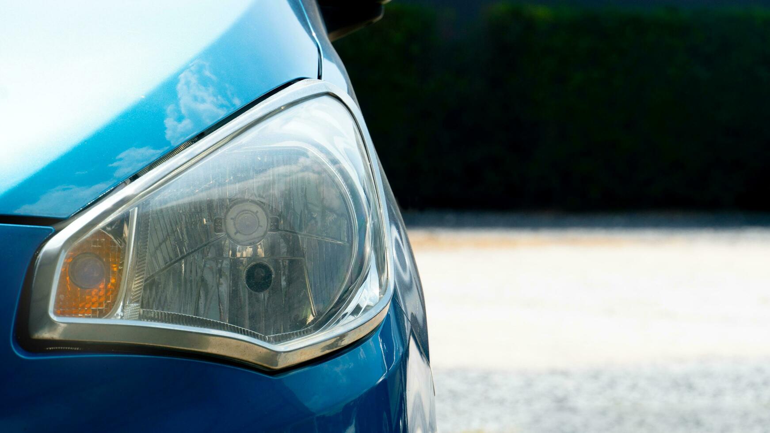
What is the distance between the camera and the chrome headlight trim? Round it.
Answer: 117 centimetres
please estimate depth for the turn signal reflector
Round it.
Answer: 117 centimetres
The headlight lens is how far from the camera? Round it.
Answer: 124 centimetres
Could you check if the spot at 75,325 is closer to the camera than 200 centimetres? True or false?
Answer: True
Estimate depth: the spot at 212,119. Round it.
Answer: 124 centimetres
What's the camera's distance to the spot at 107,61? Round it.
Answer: 128 centimetres
